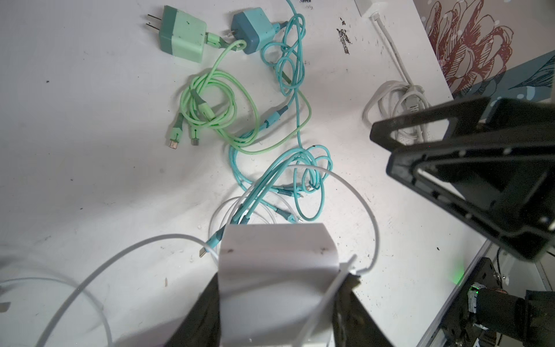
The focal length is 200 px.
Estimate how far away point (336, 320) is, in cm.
8.1
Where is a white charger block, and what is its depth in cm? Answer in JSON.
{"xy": [278, 270], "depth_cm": 7.8}
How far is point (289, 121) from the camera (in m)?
0.28
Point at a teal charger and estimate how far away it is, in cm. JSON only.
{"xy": [253, 28], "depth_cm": 25.1}
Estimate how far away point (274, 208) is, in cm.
25.3
